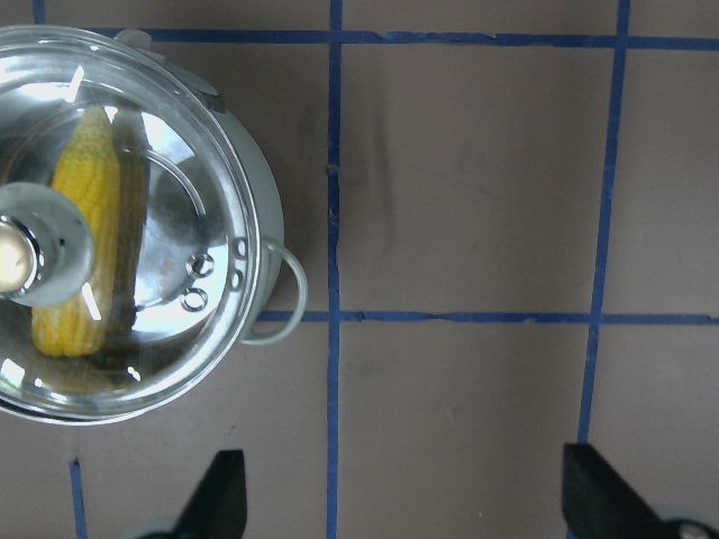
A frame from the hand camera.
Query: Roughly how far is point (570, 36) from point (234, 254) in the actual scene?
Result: Straight line: 32.4 centimetres.
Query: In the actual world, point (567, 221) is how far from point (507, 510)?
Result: Close to 28.7 centimetres.
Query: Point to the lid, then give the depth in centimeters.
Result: (170, 225), 39.4 centimetres
